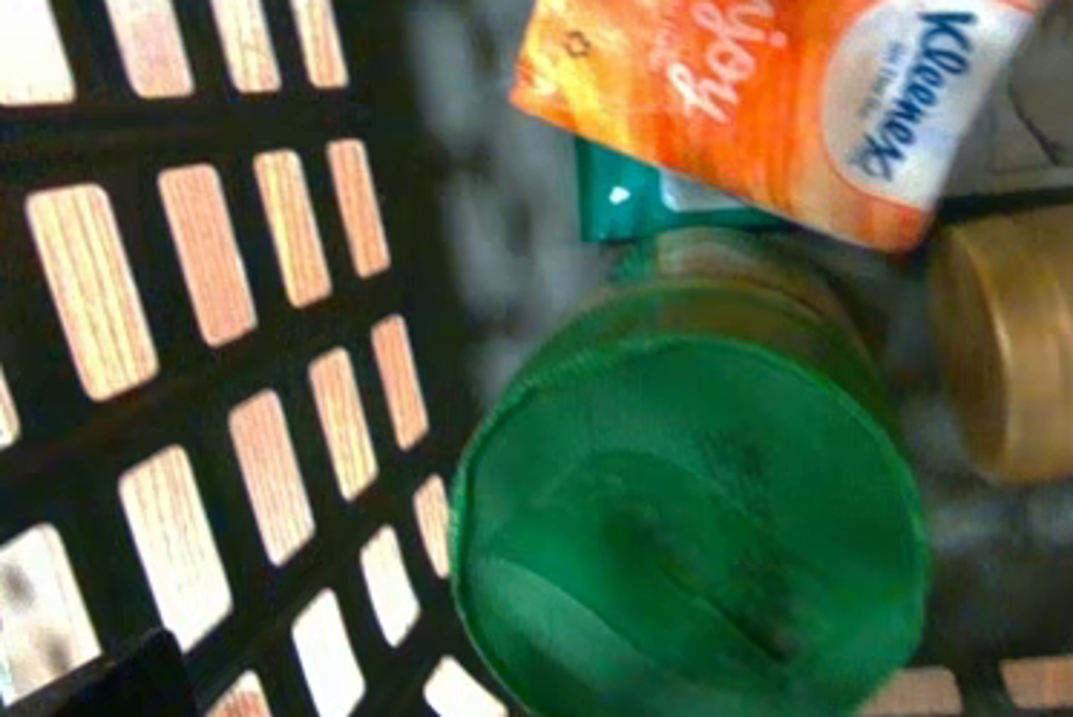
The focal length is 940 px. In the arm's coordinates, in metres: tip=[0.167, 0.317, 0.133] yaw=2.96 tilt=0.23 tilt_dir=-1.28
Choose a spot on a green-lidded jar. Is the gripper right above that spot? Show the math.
Green-lidded jar: at (691, 560)
Going straight down, the gripper lands at: (662, 561)
Gap right in the picture ~ 0.004 m
Gap up in the picture ~ 0.000 m
Picture right, in the arm's axes = (cos(yaw), sin(yaw)) = (cos(2.96), sin(2.96)) = (-0.984, 0.181)
Picture up, in the arm's axes = (-sin(yaw), cos(yaw)) = (-0.181, -0.984)
Move = gap right * picture right + gap up * picture up = 0.004 * (-0.984, 0.181) + 0.000 * (-0.181, -0.984) = (-0.004, 0.001) m
Target = tip + move = (0.167, 0.317) + (-0.004, 0.001) = (0.163, 0.318) m
Distance to move = sqrt((-0.004)**2 + 0.001**2) = 0.004 m
Lined up (within 0.02 m)? 0.004 < 0.02, so yes
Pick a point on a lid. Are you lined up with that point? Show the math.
Lid: at (1051, 326)
Going straight down, the gripper lands at: (662, 561)
Gap right in the picture ~ 0.057 m
Gap up in the picture ~ 0.024 m
Picture right, in the arm's axes = (cos(yaw), sin(yaw)) = (cos(2.96), sin(2.96)) = (-0.984, 0.181)
Picture up, in the arm's axes = (-sin(yaw), cos(yaw)) = (-0.181, -0.984)
Move = gap right * picture right + gap up * picture up = 0.057 * (-0.984, 0.181) + 0.024 * (-0.181, -0.984) = (-0.060, -0.013) m
Target = tip + move = (0.167, 0.317) + (-0.060, -0.013) = (0.107, 0.304) m
Distance to move = sqrt((-0.060)**2 + (-0.013)**2) = 0.061 m
Lined up (within 0.02 m)? 0.061 >= 0.02, so no
